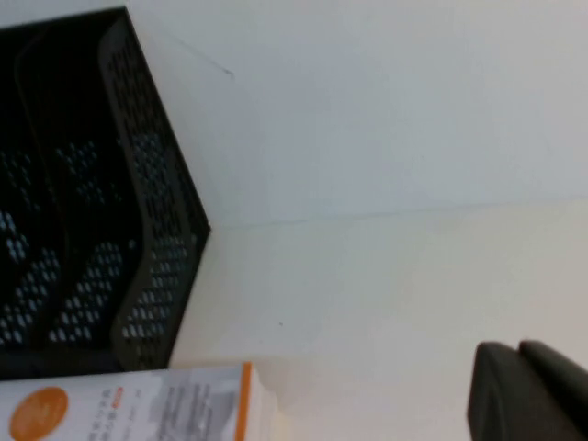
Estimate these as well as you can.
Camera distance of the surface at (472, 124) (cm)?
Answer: about 56.7 centimeters
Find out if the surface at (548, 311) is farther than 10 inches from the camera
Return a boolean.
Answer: true
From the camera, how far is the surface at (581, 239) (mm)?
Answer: about 560 millimeters
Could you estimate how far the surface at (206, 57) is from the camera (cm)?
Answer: about 55.4 centimeters
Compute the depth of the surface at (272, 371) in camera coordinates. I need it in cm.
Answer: about 51.6 centimeters
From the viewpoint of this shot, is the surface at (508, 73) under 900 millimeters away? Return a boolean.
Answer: true
